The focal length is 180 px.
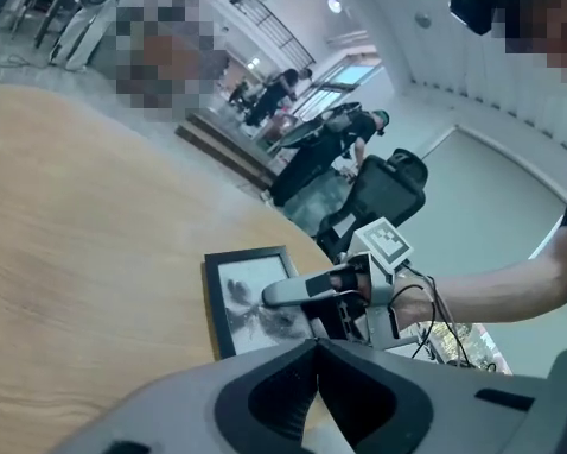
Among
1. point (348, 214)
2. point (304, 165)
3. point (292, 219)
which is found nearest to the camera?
point (348, 214)

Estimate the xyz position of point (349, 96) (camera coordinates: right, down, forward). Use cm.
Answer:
(130.3, -283.4, 330.7)

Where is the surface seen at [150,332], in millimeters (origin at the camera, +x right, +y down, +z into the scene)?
(-120, 86, 125)

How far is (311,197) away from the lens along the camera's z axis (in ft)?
6.577

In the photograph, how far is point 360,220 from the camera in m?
1.027

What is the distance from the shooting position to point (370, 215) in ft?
3.294

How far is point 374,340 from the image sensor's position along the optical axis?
144 mm

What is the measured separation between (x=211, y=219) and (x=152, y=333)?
8.30 inches

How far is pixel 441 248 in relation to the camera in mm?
1487

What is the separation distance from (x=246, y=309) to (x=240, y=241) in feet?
0.542

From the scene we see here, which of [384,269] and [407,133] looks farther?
[407,133]

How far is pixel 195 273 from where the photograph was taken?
0.207m

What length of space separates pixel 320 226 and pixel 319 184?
825 mm

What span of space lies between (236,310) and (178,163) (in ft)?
1.085

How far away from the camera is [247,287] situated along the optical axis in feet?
0.625

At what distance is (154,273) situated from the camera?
0.169 metres

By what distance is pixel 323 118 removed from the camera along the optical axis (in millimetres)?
1629

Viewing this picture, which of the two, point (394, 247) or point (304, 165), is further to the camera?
point (304, 165)

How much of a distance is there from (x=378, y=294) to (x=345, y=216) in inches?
39.49

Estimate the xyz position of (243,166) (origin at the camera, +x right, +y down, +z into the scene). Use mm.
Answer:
(-469, -701, 2086)

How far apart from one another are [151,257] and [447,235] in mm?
2323

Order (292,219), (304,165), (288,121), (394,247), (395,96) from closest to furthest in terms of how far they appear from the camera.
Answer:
(394,247) < (304,165) < (292,219) < (395,96) < (288,121)
